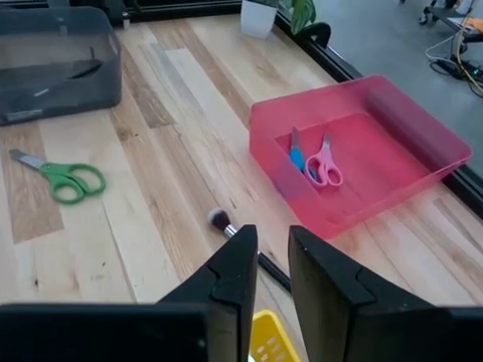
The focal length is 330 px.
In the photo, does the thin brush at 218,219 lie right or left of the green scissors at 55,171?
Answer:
right
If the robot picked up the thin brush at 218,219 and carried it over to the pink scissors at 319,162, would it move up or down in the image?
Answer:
up
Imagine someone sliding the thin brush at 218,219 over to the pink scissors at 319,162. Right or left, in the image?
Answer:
right
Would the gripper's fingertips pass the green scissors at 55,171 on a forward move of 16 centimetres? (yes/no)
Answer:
no
